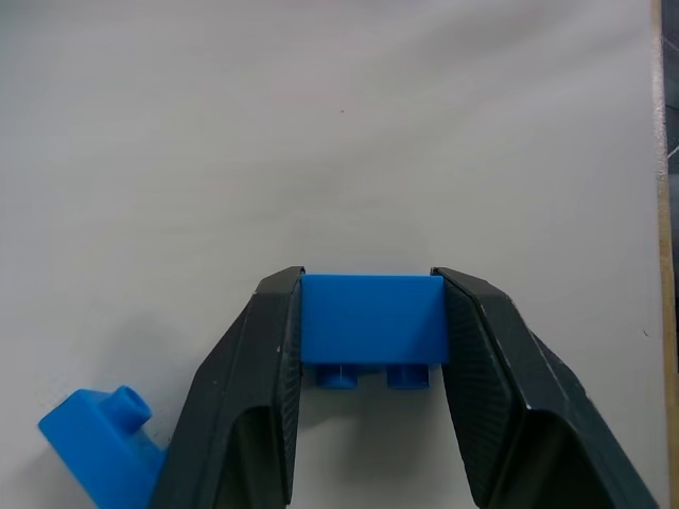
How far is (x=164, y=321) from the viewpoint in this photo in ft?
0.341

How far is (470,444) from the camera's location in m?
0.074

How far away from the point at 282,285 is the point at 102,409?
0.142ft

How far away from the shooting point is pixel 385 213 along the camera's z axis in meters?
0.112

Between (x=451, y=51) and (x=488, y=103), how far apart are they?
2.4 cm

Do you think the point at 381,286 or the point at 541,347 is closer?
the point at 541,347

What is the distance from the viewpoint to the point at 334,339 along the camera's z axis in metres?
0.090

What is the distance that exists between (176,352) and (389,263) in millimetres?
56

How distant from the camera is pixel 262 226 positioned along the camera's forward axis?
0.111m

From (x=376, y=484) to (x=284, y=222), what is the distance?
0.066 m

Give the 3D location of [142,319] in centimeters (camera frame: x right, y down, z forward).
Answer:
(-5.0, 1.6, 10.5)

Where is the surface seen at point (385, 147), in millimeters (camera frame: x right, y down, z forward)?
(14, -32, 123)

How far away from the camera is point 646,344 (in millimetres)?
97

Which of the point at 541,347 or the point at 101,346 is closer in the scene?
the point at 541,347

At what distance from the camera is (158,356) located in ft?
0.332

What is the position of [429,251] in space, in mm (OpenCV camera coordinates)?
(23, -1, 106)

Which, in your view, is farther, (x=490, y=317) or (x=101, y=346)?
(x=101, y=346)

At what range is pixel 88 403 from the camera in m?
0.081

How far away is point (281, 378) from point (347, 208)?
5.8cm

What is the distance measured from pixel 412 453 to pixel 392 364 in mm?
19

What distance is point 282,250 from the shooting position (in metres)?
0.107
